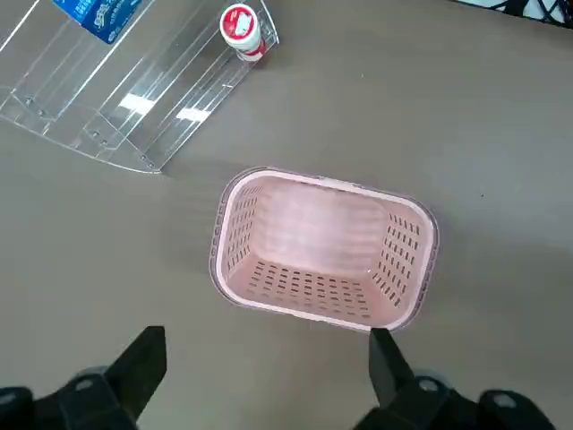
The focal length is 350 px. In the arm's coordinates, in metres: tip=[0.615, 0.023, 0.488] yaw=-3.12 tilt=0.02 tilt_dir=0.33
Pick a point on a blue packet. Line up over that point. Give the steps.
Blue packet: pixel (104, 18)
Going straight down, the gripper lands at: (294, 212)
Offset right in the image: about -0.203 m
Offset up in the image: about 0.242 m
Image right, in the arm's axes = (cos(yaw), sin(yaw)) = (cos(-3.12), sin(-3.12)) = (-1.000, -0.022)
Image up, in the arm's axes = (-sin(yaw), cos(yaw)) = (0.022, -1.000)
Move = offset right * image right + offset up * image up = -0.203 * (-1.000, -0.022) + 0.242 * (0.022, -1.000) = (0.208, -0.238) m
Target = tip + move = (0.615, 0.023) + (0.208, -0.238) = (0.823, -0.215) m
Distance to move = sqrt(0.208^2 + (-0.238)^2) = 0.316 m
Lined up before the move (within 0.02 m)? 0.316 >= 0.02, so no
